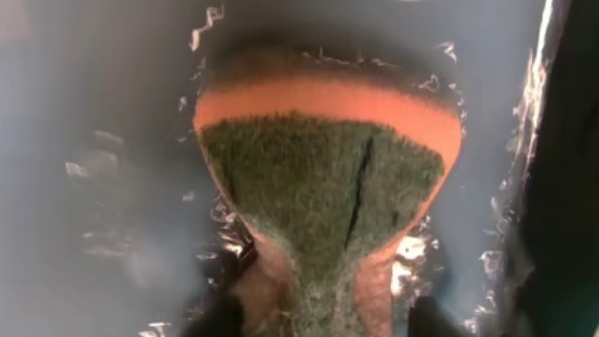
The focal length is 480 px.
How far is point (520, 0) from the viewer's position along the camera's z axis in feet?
0.31

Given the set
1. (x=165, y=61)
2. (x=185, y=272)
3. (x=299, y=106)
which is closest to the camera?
(x=299, y=106)

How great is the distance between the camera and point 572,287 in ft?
0.30

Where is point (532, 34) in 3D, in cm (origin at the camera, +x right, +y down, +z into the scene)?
(4.9, -2.8, 9.7)

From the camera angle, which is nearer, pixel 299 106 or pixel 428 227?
pixel 299 106

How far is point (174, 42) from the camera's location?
0.10 meters

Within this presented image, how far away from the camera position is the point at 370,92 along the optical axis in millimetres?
85

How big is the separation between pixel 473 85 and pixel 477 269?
0.152 ft

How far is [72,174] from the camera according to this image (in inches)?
4.71

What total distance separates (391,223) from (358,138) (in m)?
0.02

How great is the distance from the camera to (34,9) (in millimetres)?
105

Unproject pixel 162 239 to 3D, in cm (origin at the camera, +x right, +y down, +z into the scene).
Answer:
(-3.4, 1.8, 12.4)

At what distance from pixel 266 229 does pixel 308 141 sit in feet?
0.06

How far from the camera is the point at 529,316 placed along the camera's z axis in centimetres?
10.4

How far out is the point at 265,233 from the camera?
9.1 cm

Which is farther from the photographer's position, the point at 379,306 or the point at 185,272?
the point at 185,272

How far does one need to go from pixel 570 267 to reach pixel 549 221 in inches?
0.42

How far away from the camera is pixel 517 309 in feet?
0.36

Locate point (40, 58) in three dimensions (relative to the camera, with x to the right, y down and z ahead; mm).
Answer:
(-57, -25, 109)

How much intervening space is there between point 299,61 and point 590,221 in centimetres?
6.3

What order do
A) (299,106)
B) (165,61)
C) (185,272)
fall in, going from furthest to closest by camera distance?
(185,272)
(165,61)
(299,106)

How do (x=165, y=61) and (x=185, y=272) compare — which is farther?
(x=185, y=272)
